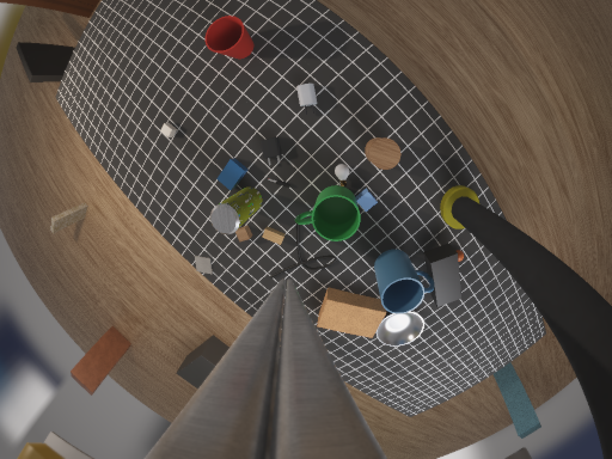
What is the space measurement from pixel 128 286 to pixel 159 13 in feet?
6.177

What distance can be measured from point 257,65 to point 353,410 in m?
0.516

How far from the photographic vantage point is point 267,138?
1.489ft

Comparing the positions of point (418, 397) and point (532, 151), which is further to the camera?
point (532, 151)

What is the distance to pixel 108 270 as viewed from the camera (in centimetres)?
156.1

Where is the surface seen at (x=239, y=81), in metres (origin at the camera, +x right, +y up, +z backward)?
(-0.131, 0.292, -0.416)

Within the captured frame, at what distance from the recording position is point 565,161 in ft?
2.720

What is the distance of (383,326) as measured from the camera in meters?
0.576

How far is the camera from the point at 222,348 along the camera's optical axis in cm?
157.1

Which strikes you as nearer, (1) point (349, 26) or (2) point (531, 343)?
(1) point (349, 26)

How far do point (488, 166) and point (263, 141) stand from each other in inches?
43.63

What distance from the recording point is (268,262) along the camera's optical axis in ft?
1.826

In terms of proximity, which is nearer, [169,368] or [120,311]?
[120,311]

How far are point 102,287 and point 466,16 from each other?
320.3 cm

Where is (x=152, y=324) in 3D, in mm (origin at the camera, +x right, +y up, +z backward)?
(-1296, -802, -1700)

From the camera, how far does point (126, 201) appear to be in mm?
1287

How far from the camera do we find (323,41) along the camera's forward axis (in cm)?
36.9
